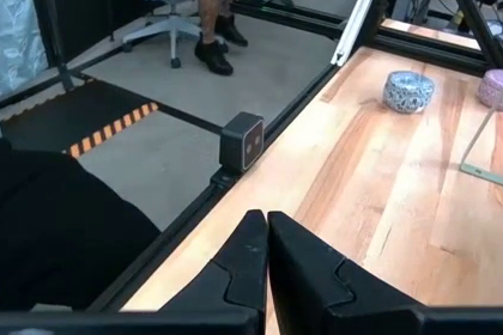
1. What depth does the camera see the squat round holder at pixel (410, 87) at in millimeters? Tell me briefly.
507 millimeters or so.
2. For a two-finger grasp, how wide is the squat round holder at pixel (410, 87) in millimeters? Tell me briefly.
Close to 60 millimeters.
